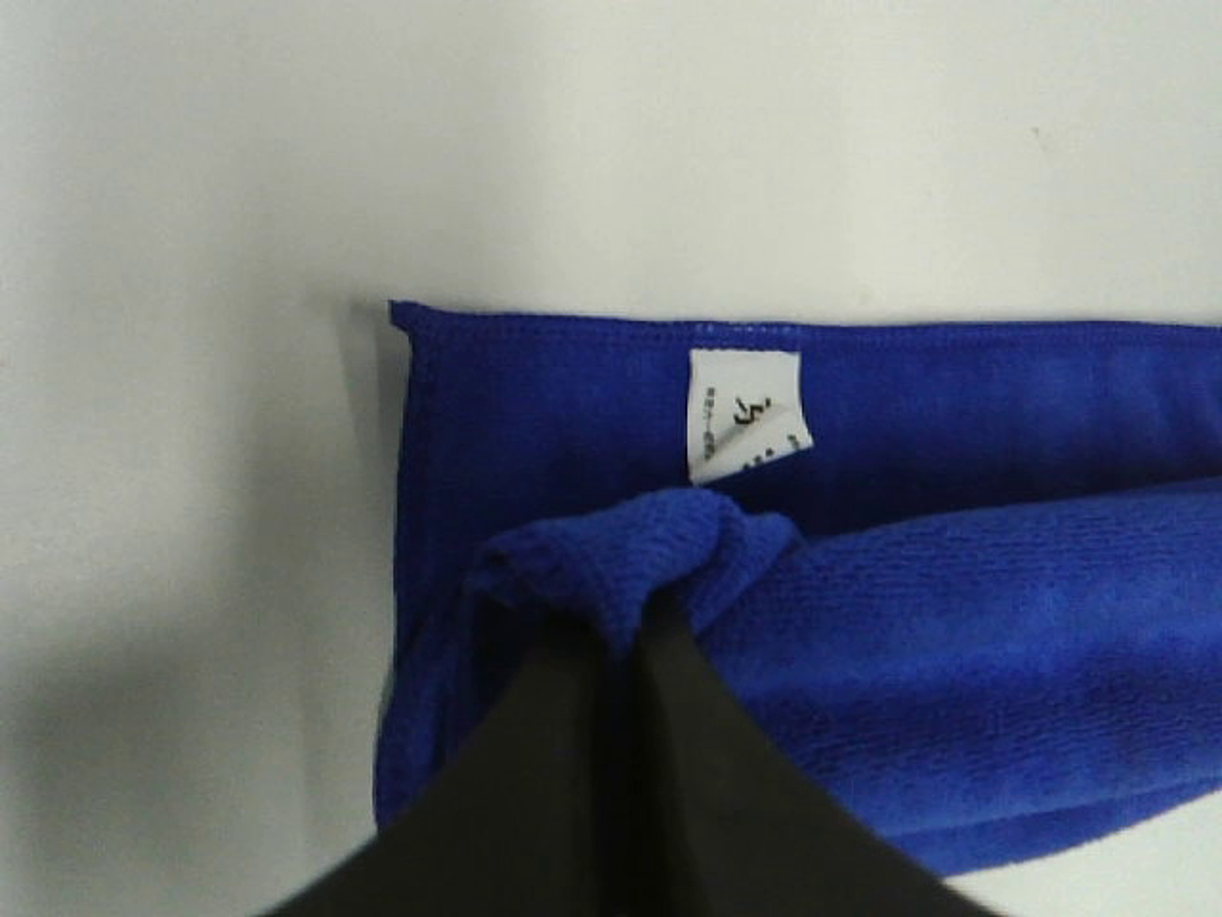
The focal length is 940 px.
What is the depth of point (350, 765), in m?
0.165
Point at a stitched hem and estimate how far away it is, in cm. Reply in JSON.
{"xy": [575, 323], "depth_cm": 18.2}
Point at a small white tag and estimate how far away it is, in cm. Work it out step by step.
Pixel: (745, 413)
Edges: (750, 350), (750, 467)
Span in the image = 467 - 350 = 117 px
Actual span ≈ 2.4 cm
Depth = focal length · actual span / span in the image = 940 · 2.4 / 117 = 19.3 cm
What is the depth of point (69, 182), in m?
0.152
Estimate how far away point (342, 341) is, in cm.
16.7
